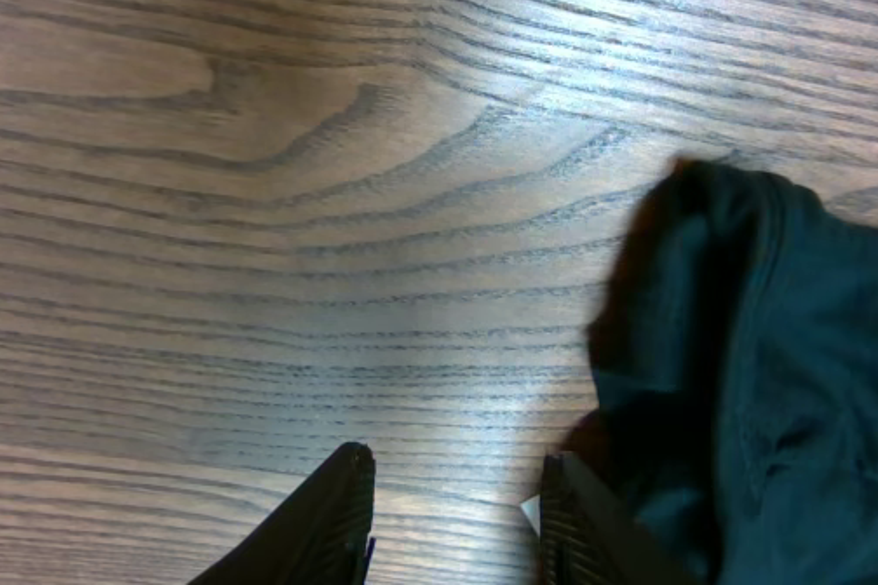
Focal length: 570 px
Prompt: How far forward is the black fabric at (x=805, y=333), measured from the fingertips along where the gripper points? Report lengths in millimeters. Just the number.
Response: 62

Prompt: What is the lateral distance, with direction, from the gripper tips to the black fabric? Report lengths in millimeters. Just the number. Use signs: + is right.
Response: +96

